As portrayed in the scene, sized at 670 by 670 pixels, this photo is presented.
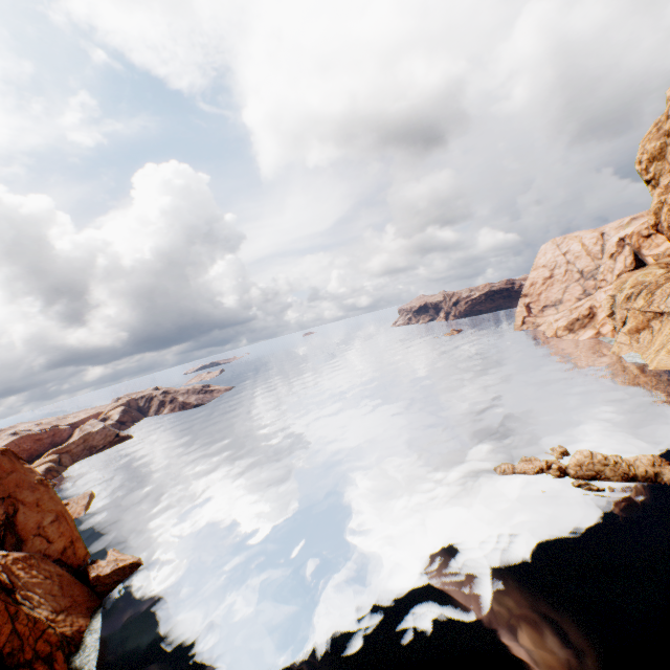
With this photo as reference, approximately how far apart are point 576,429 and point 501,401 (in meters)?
16.0

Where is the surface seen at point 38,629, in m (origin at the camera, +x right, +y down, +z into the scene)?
(-24.76, 24.59, 27.95)

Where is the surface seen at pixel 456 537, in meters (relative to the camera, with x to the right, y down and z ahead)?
(12.07, 20.05, 33.16)

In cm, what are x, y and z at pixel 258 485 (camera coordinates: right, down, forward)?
(-1273, 2485, 5541)

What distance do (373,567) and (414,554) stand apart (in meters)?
4.16

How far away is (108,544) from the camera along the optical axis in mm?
49500

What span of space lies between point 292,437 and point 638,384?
2479 inches

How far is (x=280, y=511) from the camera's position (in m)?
46.0

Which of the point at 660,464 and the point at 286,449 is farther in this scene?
the point at 286,449

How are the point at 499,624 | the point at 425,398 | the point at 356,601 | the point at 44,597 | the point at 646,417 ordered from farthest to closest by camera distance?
the point at 425,398 → the point at 646,417 → the point at 44,597 → the point at 356,601 → the point at 499,624

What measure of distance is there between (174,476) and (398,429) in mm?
46706

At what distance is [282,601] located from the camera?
3130 centimetres

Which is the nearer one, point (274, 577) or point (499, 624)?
point (499, 624)

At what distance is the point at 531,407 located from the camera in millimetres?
56406

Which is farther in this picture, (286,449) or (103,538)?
(286,449)

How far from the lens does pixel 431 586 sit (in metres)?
28.6

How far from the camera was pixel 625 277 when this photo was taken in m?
76.9

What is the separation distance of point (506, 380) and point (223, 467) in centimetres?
6162

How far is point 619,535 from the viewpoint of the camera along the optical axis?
28656mm

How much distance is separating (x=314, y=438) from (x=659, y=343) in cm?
6677

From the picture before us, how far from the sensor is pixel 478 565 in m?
29.4

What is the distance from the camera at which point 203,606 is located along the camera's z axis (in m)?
33.2

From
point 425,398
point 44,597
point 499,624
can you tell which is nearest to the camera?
point 499,624
